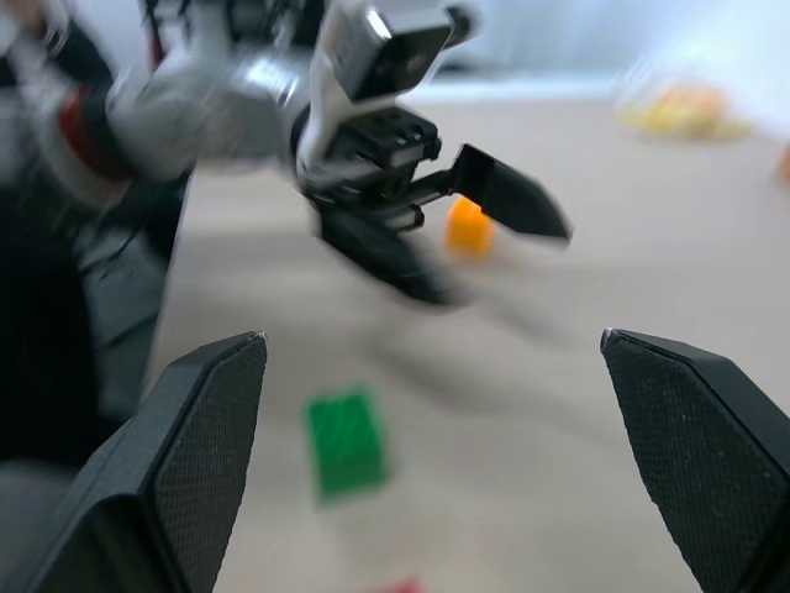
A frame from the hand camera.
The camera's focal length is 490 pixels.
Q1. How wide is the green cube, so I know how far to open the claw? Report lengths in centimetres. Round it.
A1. 3 cm.

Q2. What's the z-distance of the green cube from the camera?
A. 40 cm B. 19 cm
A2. B

